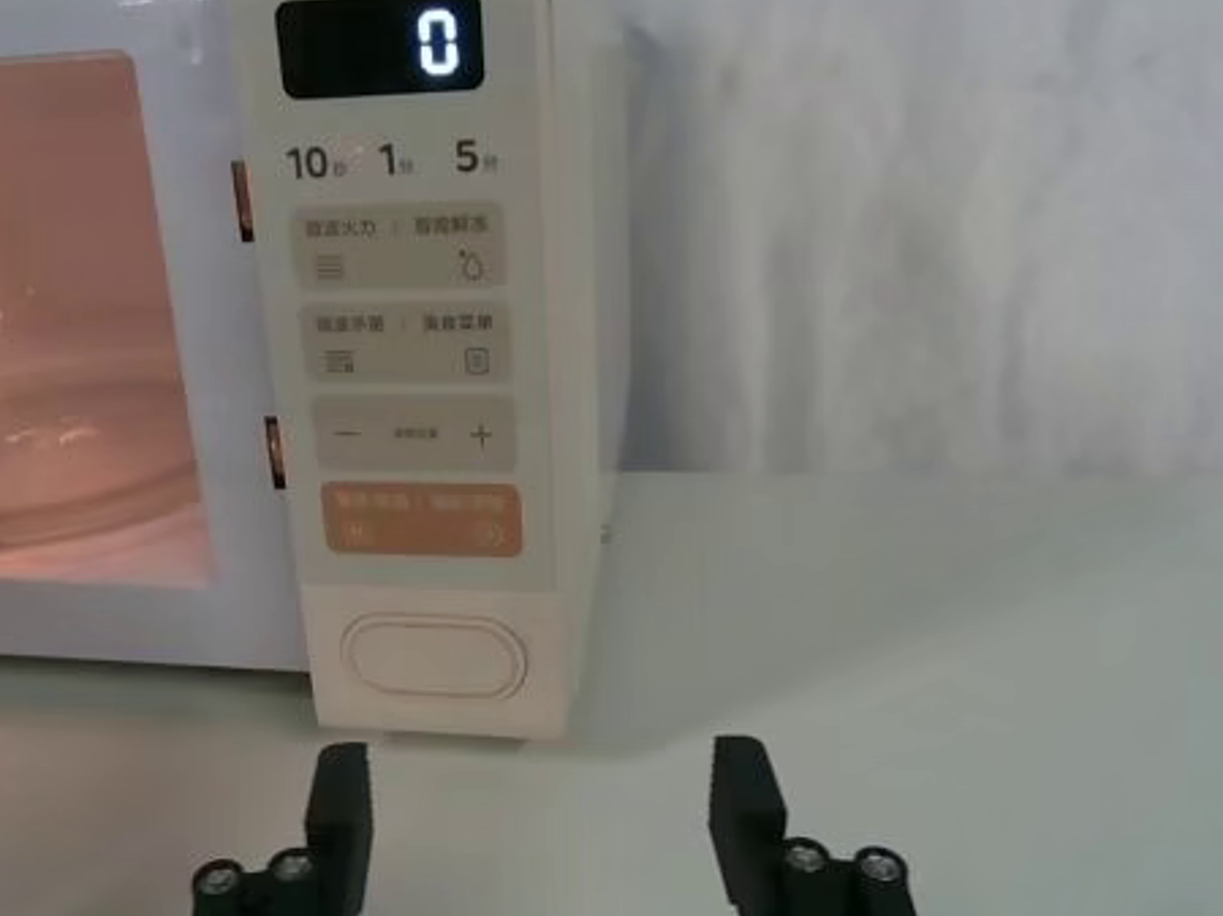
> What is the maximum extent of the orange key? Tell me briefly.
Best guess, 2.3 inches.
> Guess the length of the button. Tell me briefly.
That's around 2.3 inches.
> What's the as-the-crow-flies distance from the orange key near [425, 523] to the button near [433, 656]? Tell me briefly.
Estimated: 1.8 inches.
